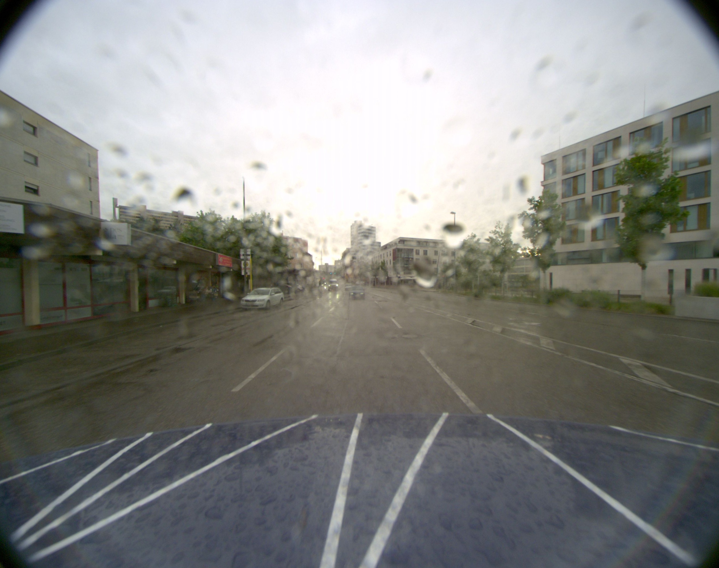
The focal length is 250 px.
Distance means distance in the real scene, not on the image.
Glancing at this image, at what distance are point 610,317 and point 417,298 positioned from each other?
15.3 metres

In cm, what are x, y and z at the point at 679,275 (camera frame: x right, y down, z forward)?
(3463, -120, 2747)

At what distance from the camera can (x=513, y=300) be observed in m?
18.5

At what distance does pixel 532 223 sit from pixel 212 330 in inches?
739

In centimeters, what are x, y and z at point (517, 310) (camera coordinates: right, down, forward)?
(850, 128, 1368)

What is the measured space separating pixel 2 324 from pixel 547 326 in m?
18.2

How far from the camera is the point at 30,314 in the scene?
8.86 meters

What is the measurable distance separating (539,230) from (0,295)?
967 inches

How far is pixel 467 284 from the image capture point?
51.6 m

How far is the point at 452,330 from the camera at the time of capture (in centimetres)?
872

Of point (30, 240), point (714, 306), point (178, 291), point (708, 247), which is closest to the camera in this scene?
point (30, 240)

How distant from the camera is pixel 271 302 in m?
17.6

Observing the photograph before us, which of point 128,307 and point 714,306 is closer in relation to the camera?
point 714,306

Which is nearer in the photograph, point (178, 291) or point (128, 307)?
point (128, 307)

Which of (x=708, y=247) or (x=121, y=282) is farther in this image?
(x=708, y=247)

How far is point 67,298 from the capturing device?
10329 mm

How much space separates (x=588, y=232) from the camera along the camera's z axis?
33583 millimetres

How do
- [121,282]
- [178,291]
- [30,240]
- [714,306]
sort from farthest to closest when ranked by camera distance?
[178,291] > [121,282] > [714,306] > [30,240]

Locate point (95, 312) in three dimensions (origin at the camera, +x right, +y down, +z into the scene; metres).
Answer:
(-12.38, 1.18, 11.76)

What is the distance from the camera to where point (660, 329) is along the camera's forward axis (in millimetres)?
8022

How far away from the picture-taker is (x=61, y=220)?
784 centimetres

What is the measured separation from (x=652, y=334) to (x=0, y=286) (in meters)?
20.2

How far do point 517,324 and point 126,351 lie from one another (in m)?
12.6
